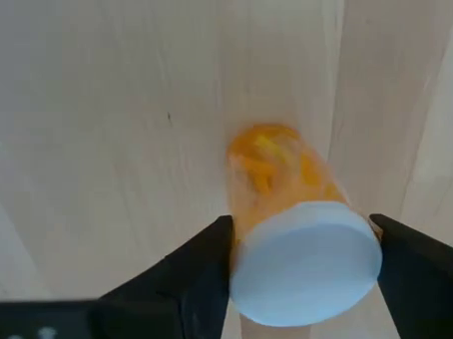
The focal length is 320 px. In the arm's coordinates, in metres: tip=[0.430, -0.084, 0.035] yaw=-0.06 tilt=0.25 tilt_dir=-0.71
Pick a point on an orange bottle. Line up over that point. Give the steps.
Orange bottle: pixel (284, 200)
Where the gripper would land: (300, 232)
Offset right in the image ≈ -0.008 m
Offset up in the image ≈ 0.020 m
Image right, in the arm's axes = (cos(yaw), sin(yaw)) = (cos(-0.06), sin(-0.06)) = (0.998, -0.060)
Image up, in the arm's axes = (-sin(yaw), cos(yaw)) = (0.060, 0.998)
Move = offset right × image right + offset up × image up = -0.008 × (0.998, -0.060) + 0.020 × (0.060, 0.998) = (-0.007, 0.020) m
New position = tip + move = (0.430, -0.084) + (-0.007, 0.020) = (0.423, -0.064) m
Length of the move = √((-0.007)² + 0.020²) = 0.021 m
Lined up before moving (within 0.02 m)? 0.021 ≥ 0.02, so no
